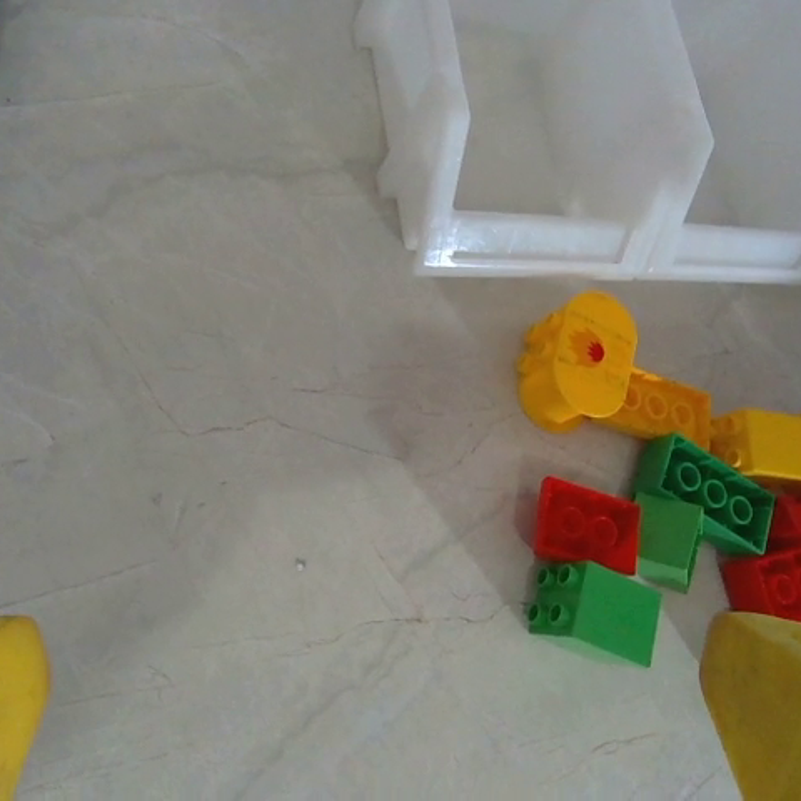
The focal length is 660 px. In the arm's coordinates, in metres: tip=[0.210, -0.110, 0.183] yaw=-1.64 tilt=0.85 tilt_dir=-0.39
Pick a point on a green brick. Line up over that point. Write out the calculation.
Green brick: at (594, 608)
Where the gripper would land: (214, 641)
Gap right in the picture ≈ 0.144 m
Gap up in the picture ≈ 0.011 m
Picture right, in the arm's axes = (cos(yaw), sin(yaw)) = (cos(-1.64), sin(-1.64)) = (-0.069, -0.998)
Picture up, in the arm's axes = (-sin(yaw), cos(yaw)) = (0.998, -0.069)
Move = gap right × picture right + gap up × picture up = 0.144 × (-0.069, -0.998) + 0.011 × (0.998, -0.069) = (0.001, -0.144) m
Target = tip + move = (0.210, -0.110) + (0.001, -0.144) = (0.211, -0.254) m
Length of the move = √(0.001² + (-0.144)²) = 0.144 m
Already lined up (within 0.02 m)? 0.144 ≥ 0.02, so no
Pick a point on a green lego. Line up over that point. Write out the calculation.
Green lego: at (675, 468)
Where the gripper would land: (214, 641)
Gap right in the picture ≈ 0.202 m
Gap up in the picture ≈ 0.074 m
Picture right, in the arm's axes = (cos(yaw), sin(yaw)) = (cos(-1.64), sin(-1.64)) = (-0.069, -0.998)
Picture up, in the arm's axes = (-sin(yaw), cos(yaw)) = (0.998, -0.069)
Move = gap right × picture right + gap up × picture up = 0.202 × (-0.069, -0.998) + 0.074 × (0.998, -0.069) = (0.060, -0.207) m
Target = tip + move = (0.210, -0.110) + (0.060, -0.207) = (0.270, -0.317) m
Length of the move = √(0.060² + (-0.207)²) = 0.216 m
Already lined up (within 0.02 m)? 0.216 ≥ 0.02, so no
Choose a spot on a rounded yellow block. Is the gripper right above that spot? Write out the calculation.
Rounded yellow block: at (574, 366)
Where the gripper would land: (214, 641)
Gap right in the picture ≈ 0.143 m
Gap up in the picture ≈ 0.114 m
Picture right, in the arm's axes = (cos(yaw), sin(yaw)) = (cos(-1.64), sin(-1.64)) = (-0.069, -0.998)
Picture up, in the arm's axes = (-sin(yaw), cos(yaw)) = (0.998, -0.069)
Move = gap right × picture right + gap up × picture up = 0.143 × (-0.069, -0.998) + 0.114 × (0.998, -0.069) = (0.104, -0.151) m
Target = tip + move = (0.210, -0.110) + (0.104, -0.151) = (0.314, -0.261) m
Length of the move = √(0.104² + (-0.151)²) = 0.183 m
Lined up (within 0.02 m)? 0.183 ≥ 0.02, so no
